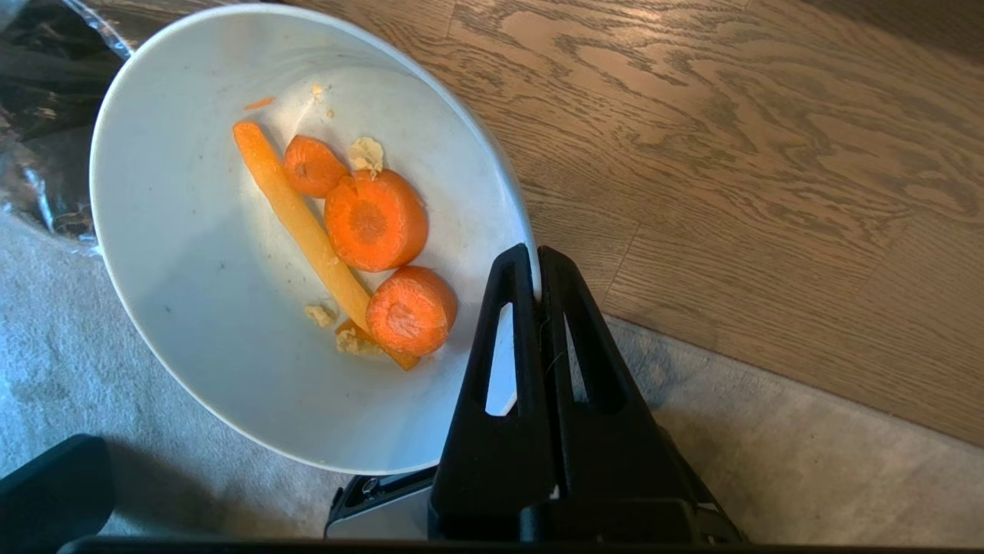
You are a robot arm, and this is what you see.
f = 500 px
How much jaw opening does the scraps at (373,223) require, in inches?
1.2 inches, roughly.
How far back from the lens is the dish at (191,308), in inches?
I'd say 5.8 inches.
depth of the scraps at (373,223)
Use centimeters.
Depth: 14.6 centimeters.
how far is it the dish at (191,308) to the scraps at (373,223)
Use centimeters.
Just about 6.1 centimeters.
